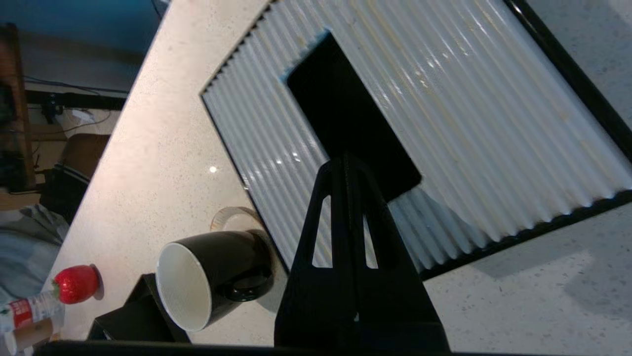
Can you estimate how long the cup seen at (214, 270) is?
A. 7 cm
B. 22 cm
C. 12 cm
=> C
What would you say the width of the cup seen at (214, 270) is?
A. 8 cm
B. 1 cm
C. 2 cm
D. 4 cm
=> A
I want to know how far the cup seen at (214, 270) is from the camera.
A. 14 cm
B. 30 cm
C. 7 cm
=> B
